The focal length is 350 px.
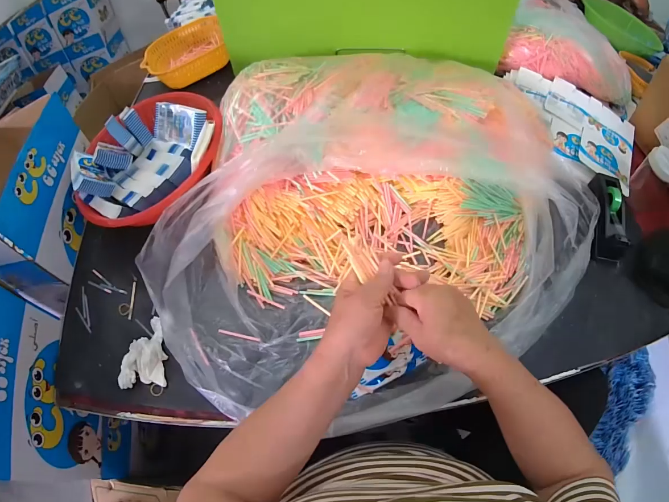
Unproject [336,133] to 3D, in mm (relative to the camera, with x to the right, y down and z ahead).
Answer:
(2, -167, 483)

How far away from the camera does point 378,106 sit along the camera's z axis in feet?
1.65

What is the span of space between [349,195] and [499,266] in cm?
24.9

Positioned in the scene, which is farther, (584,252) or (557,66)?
(557,66)

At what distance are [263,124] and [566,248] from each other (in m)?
0.49

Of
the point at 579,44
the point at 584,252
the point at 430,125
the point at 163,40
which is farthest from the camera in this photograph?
the point at 163,40

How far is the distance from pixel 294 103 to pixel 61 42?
1.97 meters

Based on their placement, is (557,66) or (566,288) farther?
(557,66)

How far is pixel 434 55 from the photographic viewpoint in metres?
0.66

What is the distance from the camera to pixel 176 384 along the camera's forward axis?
0.43m

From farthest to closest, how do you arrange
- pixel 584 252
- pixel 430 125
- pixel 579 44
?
pixel 579 44, pixel 430 125, pixel 584 252

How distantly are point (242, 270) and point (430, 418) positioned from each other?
53.2cm

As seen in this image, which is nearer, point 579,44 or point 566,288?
point 566,288

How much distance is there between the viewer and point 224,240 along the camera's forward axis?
511 mm

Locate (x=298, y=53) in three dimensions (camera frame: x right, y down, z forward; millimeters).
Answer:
(-77, -411, 651)

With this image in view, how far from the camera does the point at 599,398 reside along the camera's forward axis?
0.41 m

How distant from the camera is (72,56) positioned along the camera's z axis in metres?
1.40

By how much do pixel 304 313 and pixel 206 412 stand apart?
0.644ft

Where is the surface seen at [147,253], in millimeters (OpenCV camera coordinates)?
(-230, 6, 391)

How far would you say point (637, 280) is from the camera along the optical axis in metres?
0.46

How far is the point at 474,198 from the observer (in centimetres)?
51.5

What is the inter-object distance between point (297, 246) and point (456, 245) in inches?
9.26

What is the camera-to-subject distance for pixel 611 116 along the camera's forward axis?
0.59 meters
